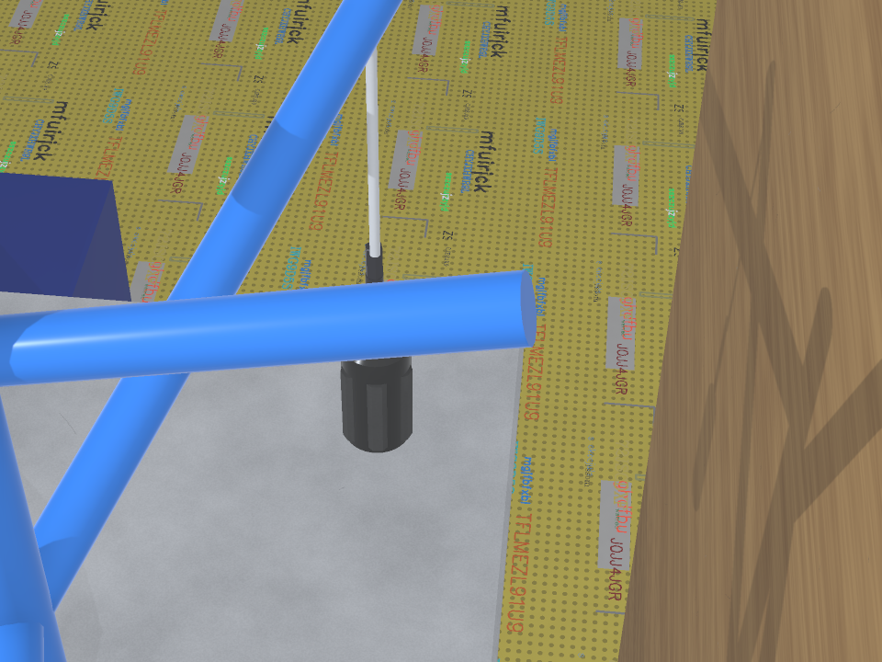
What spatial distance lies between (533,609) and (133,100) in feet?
3.256

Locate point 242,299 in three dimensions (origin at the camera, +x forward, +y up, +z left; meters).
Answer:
(0.261, 0.005, 0.030)

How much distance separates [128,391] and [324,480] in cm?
42.6

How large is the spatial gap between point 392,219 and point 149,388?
6.244ft

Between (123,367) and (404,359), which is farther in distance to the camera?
(404,359)

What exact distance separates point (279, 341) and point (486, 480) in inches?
20.27

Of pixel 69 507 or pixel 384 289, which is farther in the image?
pixel 69 507

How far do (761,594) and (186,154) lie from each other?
1955mm

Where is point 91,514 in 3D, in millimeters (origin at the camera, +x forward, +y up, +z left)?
(333, -35, 67)

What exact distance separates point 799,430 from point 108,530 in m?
0.419

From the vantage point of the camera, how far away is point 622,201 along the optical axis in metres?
2.269

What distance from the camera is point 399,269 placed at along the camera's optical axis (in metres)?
2.174

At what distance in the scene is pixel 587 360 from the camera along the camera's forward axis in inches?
81.44

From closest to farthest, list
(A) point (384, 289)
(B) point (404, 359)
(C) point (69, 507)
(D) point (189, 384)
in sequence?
(A) point (384, 289) < (C) point (69, 507) < (B) point (404, 359) < (D) point (189, 384)

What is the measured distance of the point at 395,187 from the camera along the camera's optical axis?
2.284 metres

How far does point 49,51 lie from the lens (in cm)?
248.0

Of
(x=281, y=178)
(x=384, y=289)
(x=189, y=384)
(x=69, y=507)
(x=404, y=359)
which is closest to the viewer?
(x=384, y=289)

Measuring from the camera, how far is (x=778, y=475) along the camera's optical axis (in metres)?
0.424

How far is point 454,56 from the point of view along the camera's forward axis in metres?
2.484

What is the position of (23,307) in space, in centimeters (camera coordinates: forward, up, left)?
(83.8, 1.1, 20.1)

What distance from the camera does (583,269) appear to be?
2.178 metres

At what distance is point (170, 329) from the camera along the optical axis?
10.29 inches
